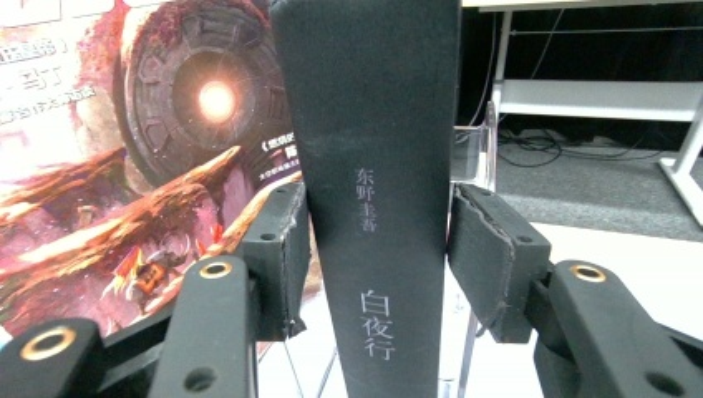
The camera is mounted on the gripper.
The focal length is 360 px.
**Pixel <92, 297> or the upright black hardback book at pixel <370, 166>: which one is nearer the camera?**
the upright black hardback book at pixel <370, 166>

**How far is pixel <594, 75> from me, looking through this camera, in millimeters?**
1516 mm

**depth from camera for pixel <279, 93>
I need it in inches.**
8.2 in

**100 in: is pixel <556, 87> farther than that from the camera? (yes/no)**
no

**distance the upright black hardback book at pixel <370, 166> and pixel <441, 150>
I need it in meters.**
0.017 m

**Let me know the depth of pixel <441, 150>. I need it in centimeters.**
8.4 cm

